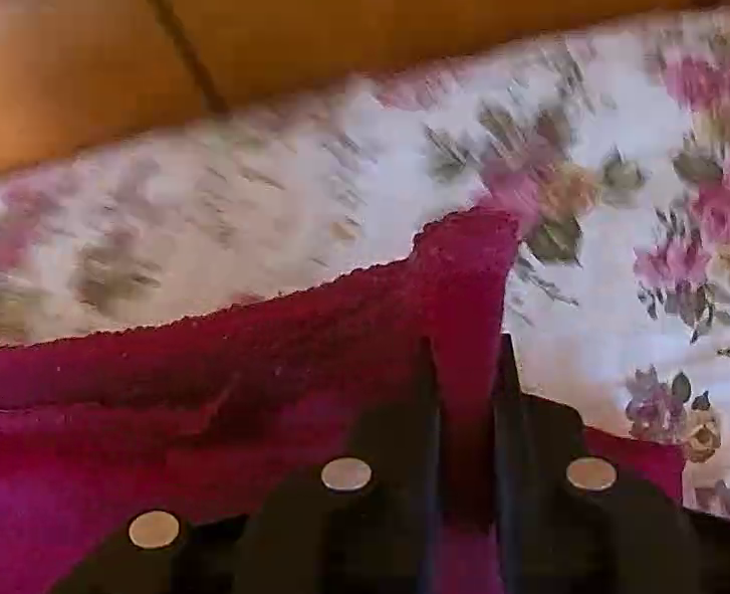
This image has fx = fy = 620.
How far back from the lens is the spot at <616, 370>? Around 216 mm
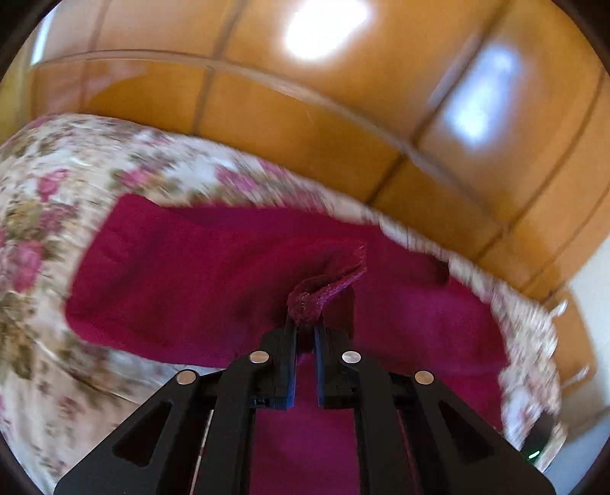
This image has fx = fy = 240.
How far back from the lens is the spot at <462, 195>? Around 435 mm
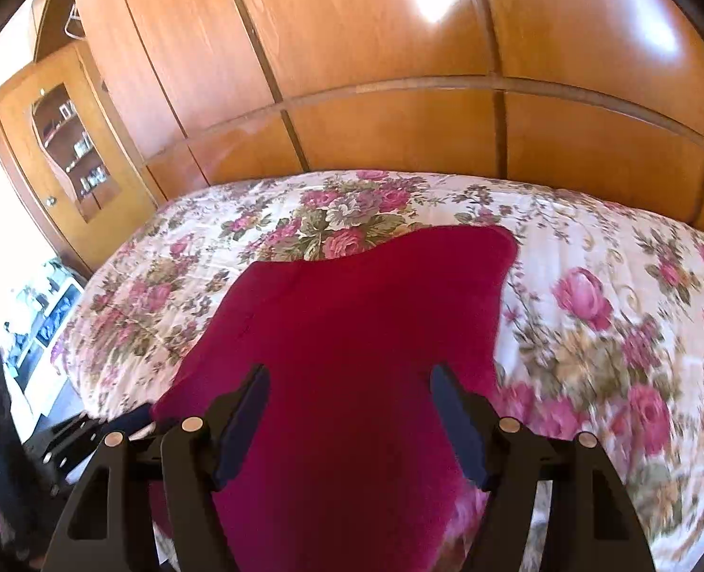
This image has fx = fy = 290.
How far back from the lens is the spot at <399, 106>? Around 399 mm
